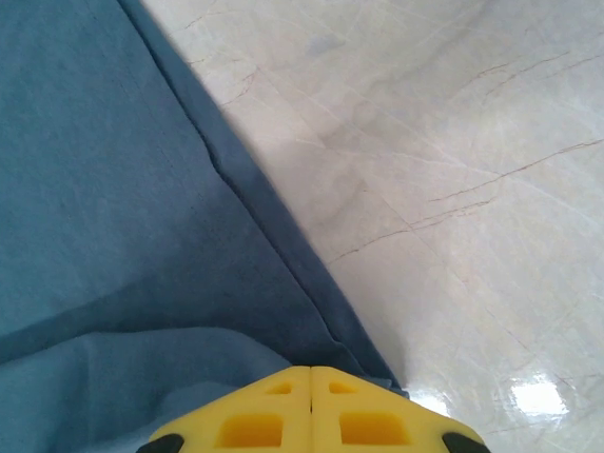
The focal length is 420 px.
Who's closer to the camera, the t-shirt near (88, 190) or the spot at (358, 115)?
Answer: Should be the spot at (358, 115).
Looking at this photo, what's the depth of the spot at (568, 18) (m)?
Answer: It's 0.137m away.
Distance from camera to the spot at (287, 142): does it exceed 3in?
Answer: Yes.
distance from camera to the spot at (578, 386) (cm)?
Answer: 15.7cm, roughly.
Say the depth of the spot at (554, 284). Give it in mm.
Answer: Roughly 152mm.
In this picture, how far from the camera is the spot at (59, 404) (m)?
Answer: Roughly 0.193m.
